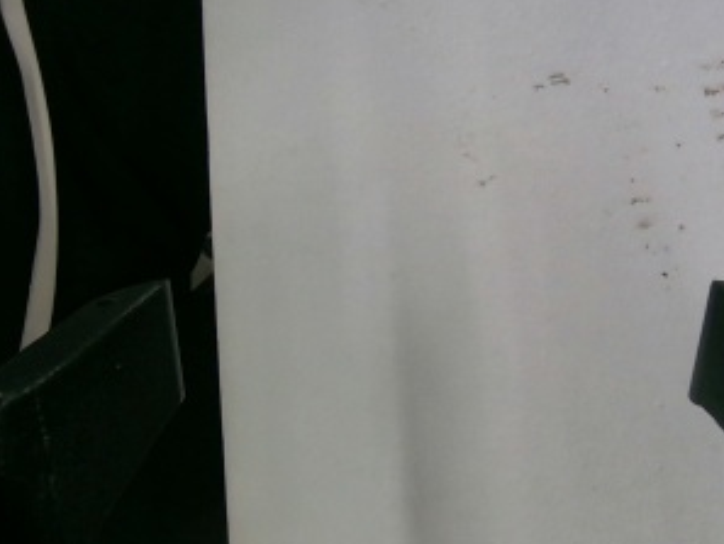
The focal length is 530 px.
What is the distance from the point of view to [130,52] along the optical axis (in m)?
0.37

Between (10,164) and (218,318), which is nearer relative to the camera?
(218,318)

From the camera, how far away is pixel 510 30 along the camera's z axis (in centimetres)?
24.0

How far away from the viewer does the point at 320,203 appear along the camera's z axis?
0.766ft

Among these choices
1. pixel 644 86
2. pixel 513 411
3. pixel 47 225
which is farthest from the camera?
pixel 47 225

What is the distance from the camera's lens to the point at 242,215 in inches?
9.31

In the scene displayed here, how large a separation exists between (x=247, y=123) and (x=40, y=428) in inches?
7.97

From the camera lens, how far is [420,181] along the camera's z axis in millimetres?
230

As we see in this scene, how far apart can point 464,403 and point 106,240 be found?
0.26m

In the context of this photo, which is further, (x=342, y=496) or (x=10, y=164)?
(x=10, y=164)

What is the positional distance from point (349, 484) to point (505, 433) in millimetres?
64

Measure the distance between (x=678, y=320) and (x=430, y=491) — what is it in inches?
4.68

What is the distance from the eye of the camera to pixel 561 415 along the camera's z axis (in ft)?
0.67

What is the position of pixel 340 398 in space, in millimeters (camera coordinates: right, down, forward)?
(-9, 51, 215)

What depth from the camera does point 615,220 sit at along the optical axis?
216 mm

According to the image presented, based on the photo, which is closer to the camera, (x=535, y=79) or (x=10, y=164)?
(x=535, y=79)

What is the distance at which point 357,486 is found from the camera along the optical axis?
207 millimetres

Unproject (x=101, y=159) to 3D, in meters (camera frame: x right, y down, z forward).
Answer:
(-0.172, -0.075, 0.357)

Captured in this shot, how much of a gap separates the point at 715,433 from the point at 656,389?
26 millimetres

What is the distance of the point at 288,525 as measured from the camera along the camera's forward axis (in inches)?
8.15

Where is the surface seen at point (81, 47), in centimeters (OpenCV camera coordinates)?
(-19.1, -15.4, 36.7)

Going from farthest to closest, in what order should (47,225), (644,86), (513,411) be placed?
(47,225) → (644,86) → (513,411)

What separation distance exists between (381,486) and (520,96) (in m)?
0.17
